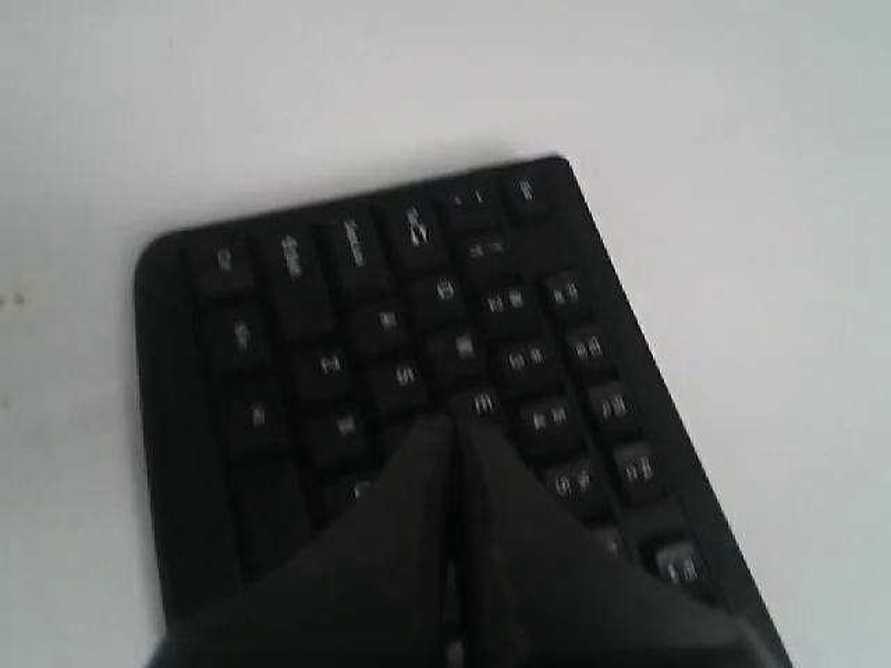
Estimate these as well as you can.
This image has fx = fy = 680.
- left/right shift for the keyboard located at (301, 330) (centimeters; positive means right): -4.1
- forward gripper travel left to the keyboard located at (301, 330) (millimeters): 77
